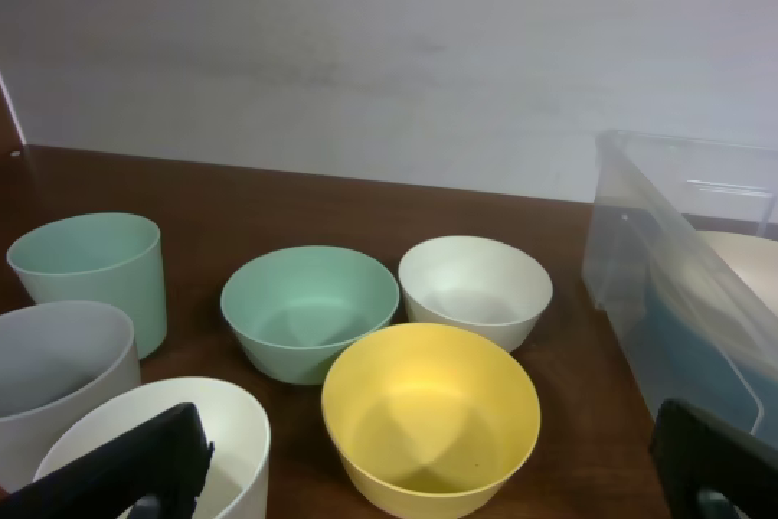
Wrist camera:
In the image, the sideways direction away from the white cup at column 54, row 351 for the gripper is right.
To be horizontally centred in the photo, the mint cup at column 85, row 258 would need to move right.
In image terms, the vertical direction the mint cup at column 85, row 258 must move to reach the yellow bowl at column 428, row 394 is down.
Which way the mint cup at column 85, row 258 moves to reach the yellow bowl at column 428, row 394, left or right in the image: right.
The way the mint cup at column 85, row 258 must go, vertically in the frame, to land at the white cup at column 54, row 351 is down.
